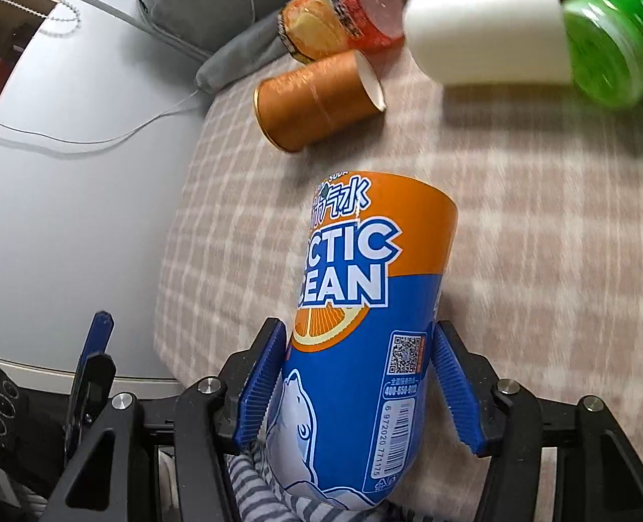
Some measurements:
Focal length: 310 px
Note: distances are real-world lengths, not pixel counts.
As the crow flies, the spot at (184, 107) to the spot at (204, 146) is fifteen centimetres.
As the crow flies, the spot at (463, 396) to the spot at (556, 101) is eighteen centimetres.
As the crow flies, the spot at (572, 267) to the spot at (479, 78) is twelve centimetres.
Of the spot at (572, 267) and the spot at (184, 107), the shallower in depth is the spot at (572, 267).
